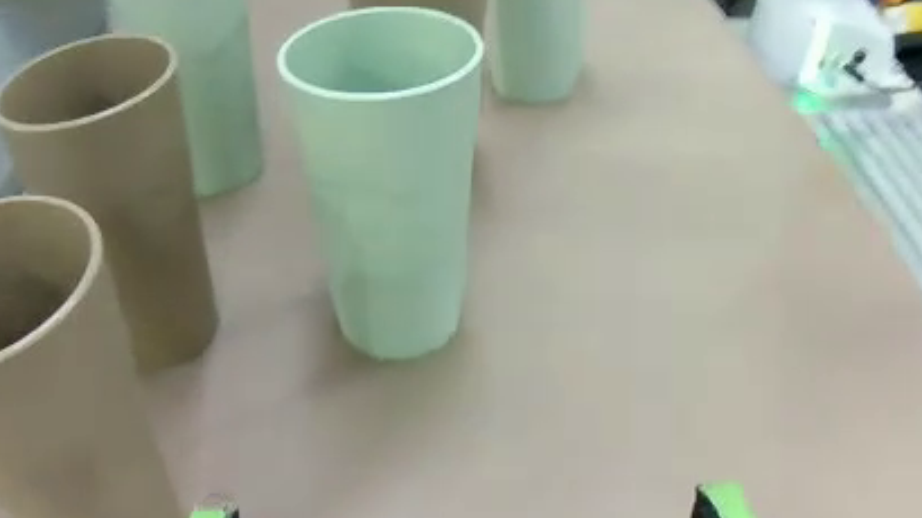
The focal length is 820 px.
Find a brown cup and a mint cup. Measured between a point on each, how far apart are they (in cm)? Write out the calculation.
Brown cup: at (5, 381), depth ≈ 21.9 cm
Mint cup: at (400, 192), depth ≈ 34.2 cm
Offset across the image ≈ 13.3 cm
Depth offset = 34.2 − 21.9 = 12.3 cm
Total distance = √(offset across the image² + depth offset²) = √(13.3² + 12.3²) = 18.1 cm
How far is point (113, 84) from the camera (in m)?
0.384
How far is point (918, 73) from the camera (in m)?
0.897
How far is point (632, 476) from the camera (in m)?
0.357
